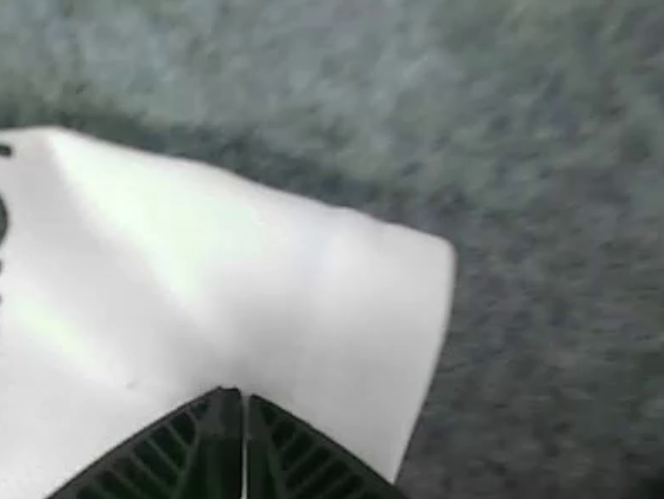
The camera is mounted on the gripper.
3D dist the white shirt at (78, 303) to point (252, 200): 3.2 cm
depth reading for the white shirt at (78, 303): 11.9 cm
point (252, 200) distance to camera: 11.8 cm
3D distance between point (85, 142) and point (531, 141): 6.8 cm
lens-to-point (416, 180) distance: 12.1 cm
